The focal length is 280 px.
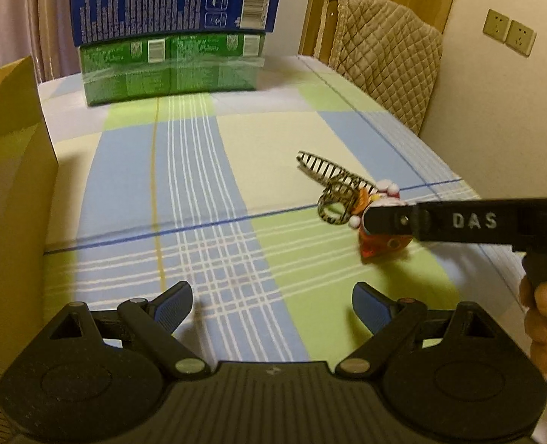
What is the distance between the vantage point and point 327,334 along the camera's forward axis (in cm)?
17.2

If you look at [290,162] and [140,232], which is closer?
[140,232]

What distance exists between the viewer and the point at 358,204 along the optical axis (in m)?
0.233

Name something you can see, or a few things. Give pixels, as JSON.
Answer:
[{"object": "tall brown cardboard box", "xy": [12, 189]}]

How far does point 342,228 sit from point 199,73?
29.1 cm

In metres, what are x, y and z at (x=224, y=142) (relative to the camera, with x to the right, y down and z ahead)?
(-0.054, -0.087, 0.298)

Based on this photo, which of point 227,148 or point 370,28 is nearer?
point 227,148

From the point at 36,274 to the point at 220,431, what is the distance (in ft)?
0.633

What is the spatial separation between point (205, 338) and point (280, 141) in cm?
23.0

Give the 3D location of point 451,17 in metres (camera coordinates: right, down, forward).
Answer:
(0.569, -0.647, 0.581)

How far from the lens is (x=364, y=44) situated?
1.783 ft

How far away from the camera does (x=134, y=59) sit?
0.974 feet

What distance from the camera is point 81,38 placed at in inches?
9.50

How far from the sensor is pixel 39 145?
0.180m

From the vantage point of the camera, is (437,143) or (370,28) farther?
(437,143)

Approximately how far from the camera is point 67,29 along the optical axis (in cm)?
77.2

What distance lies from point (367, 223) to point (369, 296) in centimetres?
7.9

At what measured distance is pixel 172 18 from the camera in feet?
0.901
